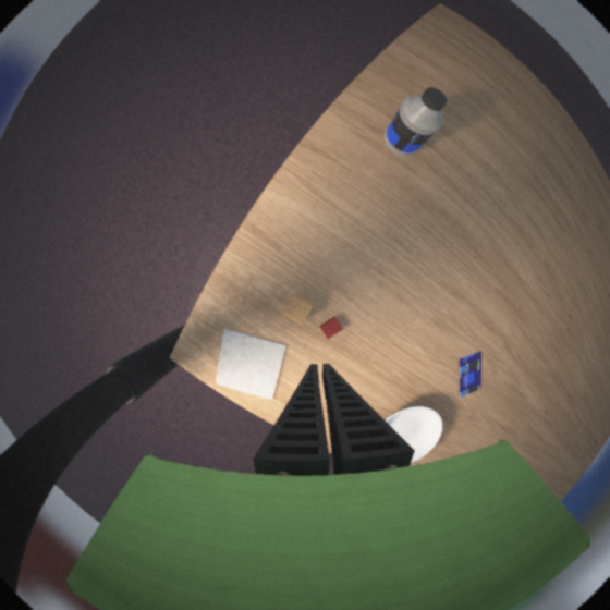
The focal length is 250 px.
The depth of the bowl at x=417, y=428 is 41.5 centimetres.
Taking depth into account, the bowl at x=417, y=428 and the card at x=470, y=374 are 14.4 centimetres apart.
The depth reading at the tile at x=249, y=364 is 39.7 centimetres.
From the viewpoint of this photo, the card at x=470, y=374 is 39.9 centimetres away.
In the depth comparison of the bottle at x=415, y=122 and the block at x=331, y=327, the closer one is the bottle.
